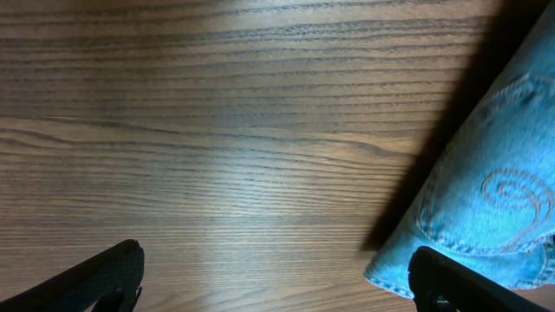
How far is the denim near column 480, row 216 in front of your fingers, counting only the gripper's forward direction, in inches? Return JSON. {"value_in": 3.0}
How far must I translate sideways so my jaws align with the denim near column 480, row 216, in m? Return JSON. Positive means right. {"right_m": 0.133}
